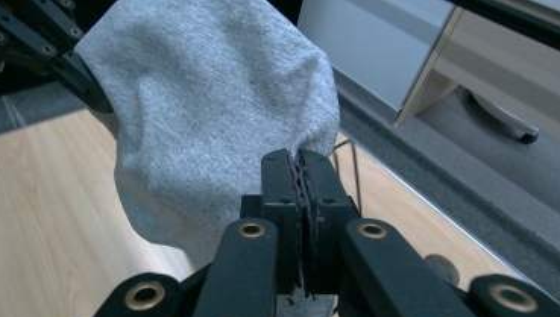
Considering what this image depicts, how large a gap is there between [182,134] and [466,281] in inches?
17.97

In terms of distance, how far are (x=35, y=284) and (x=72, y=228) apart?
74 millimetres

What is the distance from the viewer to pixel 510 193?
4.598 ft

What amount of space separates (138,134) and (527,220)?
1563mm

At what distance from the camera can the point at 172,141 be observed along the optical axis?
142mm

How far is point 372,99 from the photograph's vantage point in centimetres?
164.4

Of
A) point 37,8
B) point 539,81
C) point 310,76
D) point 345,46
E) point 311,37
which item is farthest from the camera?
point 311,37

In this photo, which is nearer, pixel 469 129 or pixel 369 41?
pixel 369 41

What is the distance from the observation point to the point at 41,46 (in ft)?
0.594

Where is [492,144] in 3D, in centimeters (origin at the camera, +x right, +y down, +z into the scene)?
(100.4, -6.5, 160.1)

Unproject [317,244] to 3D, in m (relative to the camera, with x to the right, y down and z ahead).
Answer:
(0.009, 0.020, 0.078)

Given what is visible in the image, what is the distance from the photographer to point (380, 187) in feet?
1.763

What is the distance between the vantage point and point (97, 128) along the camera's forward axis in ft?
1.750

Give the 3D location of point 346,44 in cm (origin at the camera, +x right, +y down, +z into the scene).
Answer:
(32.5, -55.9, 162.7)

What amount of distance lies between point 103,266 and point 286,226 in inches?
15.38

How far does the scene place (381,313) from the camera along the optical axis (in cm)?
5.3

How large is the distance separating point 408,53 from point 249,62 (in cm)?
144.5

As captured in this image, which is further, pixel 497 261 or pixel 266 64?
pixel 497 261

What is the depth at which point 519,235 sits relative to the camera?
49.62 inches

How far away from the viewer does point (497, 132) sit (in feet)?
5.487

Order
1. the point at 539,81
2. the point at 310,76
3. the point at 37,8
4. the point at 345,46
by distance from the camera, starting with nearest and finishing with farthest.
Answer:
the point at 310,76 < the point at 37,8 < the point at 539,81 < the point at 345,46

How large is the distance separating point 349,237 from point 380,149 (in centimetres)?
147.4

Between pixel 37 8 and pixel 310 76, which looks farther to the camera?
pixel 37 8
